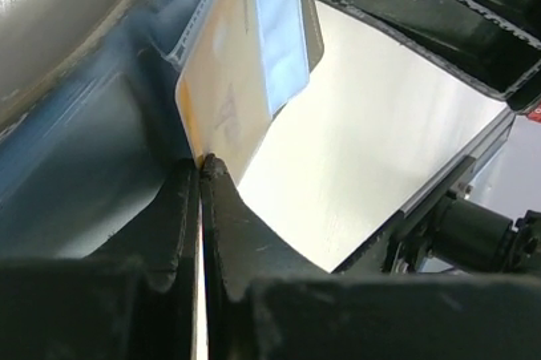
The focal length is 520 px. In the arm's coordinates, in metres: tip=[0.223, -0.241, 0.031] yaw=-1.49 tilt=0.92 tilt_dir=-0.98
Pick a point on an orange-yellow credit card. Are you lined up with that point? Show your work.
Orange-yellow credit card: at (222, 102)
Going straight down, the gripper lands at: (150, 145)
Offset right in the image ≈ 0.012 m
Offset up in the image ≈ 0.017 m
Image right, in the arm's axes = (cos(yaw), sin(yaw)) = (cos(-1.49), sin(-1.49)) = (0.081, -0.997)
Image up, in the arm's axes = (-sin(yaw), cos(yaw)) = (0.997, 0.081)
Move = offset right × image right + offset up × image up = 0.012 × (0.081, -0.997) + 0.017 × (0.997, 0.081) = (0.018, -0.011) m
New position = tip + move = (0.223, -0.241) + (0.018, -0.011) = (0.241, -0.252) m
Distance to move = √(0.018² + (-0.011)²) = 0.021 m
Lined up (within 0.02 m)? 0.021 ≥ 0.02, so no
